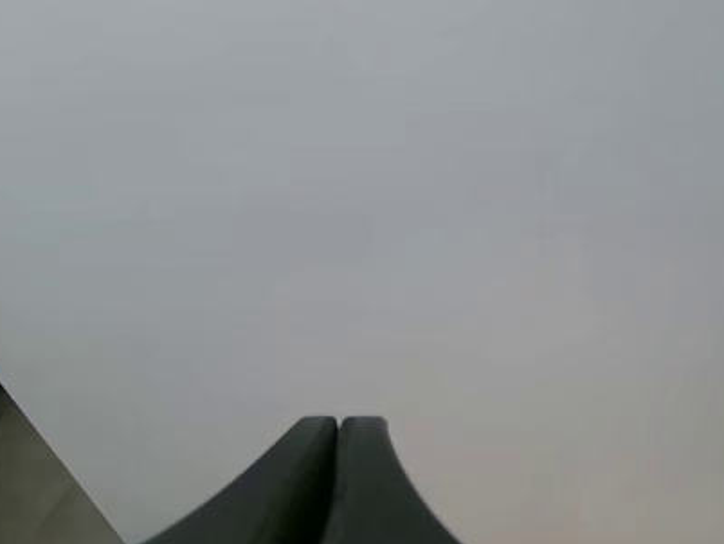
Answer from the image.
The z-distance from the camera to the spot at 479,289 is 14.3 inches.
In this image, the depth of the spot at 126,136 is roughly 14.3 inches.
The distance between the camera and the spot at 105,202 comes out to 15.3 inches.
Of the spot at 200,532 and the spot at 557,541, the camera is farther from the spot at 557,541.
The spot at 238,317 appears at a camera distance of 16.4 inches.
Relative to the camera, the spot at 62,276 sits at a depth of 16.9 inches.
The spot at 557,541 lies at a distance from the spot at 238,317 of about 10.3 inches.
